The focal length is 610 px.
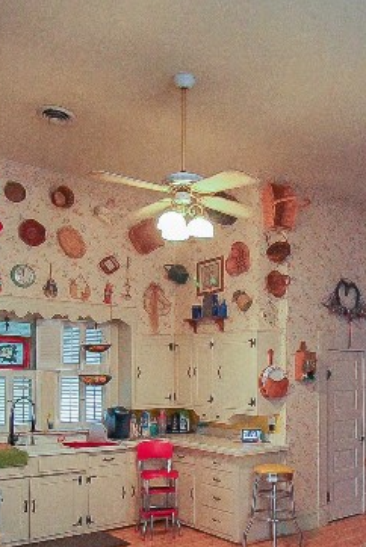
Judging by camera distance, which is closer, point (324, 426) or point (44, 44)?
point (44, 44)

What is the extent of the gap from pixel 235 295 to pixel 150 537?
2.38 meters

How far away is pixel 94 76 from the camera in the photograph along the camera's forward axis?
401 centimetres

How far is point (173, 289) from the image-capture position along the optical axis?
21.7 ft

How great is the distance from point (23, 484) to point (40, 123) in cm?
285

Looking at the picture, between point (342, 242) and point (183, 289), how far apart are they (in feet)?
5.66

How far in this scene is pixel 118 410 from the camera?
5.99 metres

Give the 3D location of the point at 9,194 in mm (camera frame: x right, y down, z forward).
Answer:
(-1466, -647, 5620)

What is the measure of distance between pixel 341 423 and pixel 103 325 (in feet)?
8.62

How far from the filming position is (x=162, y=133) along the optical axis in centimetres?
488

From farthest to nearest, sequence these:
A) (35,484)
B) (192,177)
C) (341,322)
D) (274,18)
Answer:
(341,322) > (35,484) > (192,177) > (274,18)

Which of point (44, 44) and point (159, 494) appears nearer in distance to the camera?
point (44, 44)

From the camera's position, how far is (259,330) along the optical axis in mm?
5641

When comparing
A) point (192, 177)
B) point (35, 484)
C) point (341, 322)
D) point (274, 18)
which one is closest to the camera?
point (274, 18)

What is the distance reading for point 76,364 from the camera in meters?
6.14

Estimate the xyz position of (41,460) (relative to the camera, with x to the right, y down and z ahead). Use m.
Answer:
(-1.19, 1.60, 5.19)

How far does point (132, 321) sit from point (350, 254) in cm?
234

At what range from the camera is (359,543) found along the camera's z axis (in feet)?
16.5

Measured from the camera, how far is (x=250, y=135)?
4.83m

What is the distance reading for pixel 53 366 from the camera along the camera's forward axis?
236 inches

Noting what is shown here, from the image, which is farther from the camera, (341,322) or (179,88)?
(341,322)

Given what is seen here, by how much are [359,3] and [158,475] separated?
13.2ft

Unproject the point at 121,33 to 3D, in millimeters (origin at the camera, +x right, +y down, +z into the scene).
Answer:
(-306, -1243, 3521)
